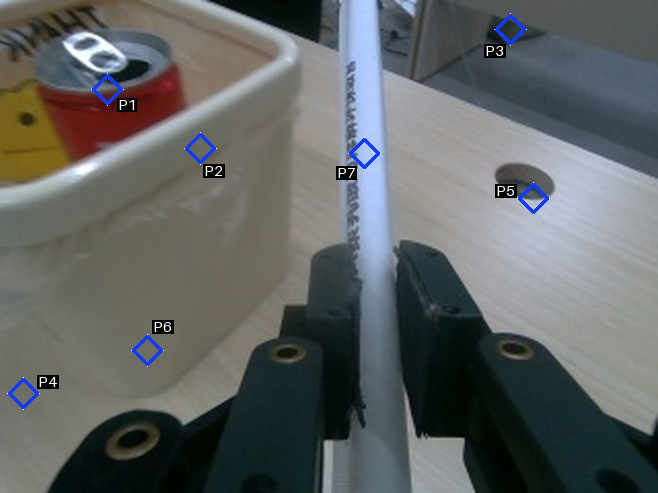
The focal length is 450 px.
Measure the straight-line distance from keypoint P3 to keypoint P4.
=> 237.2 centimetres.
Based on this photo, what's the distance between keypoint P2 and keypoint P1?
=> 4.0 centimetres.
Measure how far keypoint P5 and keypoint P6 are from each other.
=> 32.6 centimetres.
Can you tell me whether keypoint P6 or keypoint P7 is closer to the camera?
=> Keypoint P7.
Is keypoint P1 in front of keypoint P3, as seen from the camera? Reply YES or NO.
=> YES.
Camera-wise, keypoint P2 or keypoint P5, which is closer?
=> Keypoint P2.
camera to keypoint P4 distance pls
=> 24.1 centimetres.
